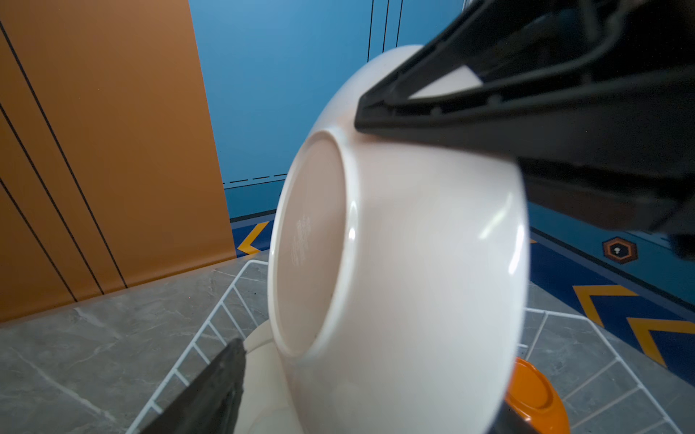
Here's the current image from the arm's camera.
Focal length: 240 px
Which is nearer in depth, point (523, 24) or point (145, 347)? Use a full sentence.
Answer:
Between point (523, 24) and point (145, 347), the one closer to the camera is point (523, 24).
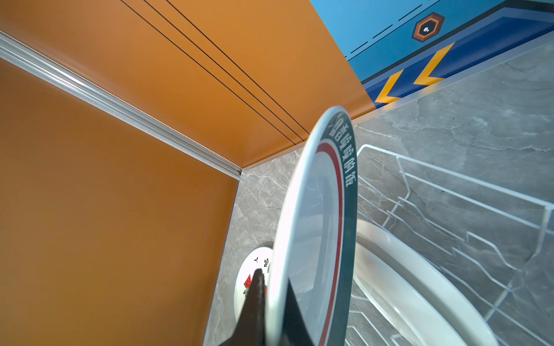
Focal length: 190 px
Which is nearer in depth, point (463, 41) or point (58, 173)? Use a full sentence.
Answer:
Between point (463, 41) and point (58, 173), the one closer to the camera is point (463, 41).
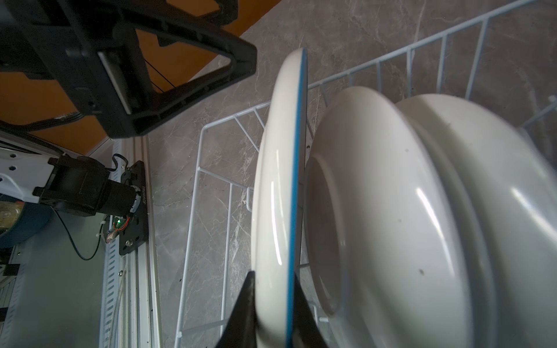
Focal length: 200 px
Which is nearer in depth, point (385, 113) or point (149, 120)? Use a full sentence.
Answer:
Between point (385, 113) and point (149, 120), the one closer to the camera is point (385, 113).
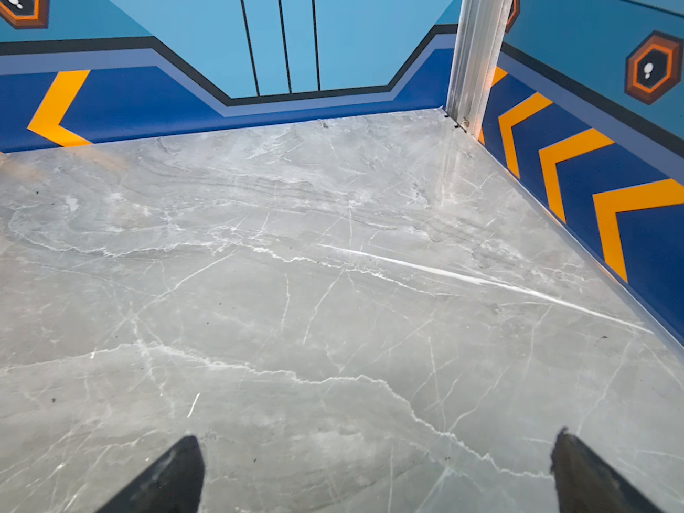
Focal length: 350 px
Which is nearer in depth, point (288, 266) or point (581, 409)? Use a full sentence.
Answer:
Between point (288, 266) and point (581, 409), the one closer to the camera is point (581, 409).
